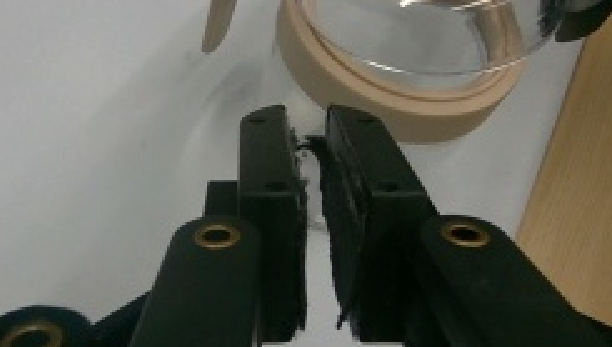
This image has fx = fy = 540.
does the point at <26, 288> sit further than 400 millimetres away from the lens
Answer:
No.
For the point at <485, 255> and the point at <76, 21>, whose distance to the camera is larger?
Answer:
The point at <76, 21>.
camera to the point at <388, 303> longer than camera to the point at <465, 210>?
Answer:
No.
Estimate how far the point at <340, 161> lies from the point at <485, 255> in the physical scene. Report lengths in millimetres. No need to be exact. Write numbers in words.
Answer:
Thirty-seven millimetres.
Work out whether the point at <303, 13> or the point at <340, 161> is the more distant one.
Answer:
The point at <303, 13>.
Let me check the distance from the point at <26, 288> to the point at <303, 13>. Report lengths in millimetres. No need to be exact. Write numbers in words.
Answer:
One hundred forty millimetres.
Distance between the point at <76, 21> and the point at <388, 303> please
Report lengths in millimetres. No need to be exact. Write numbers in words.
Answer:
Two hundred thirty millimetres.
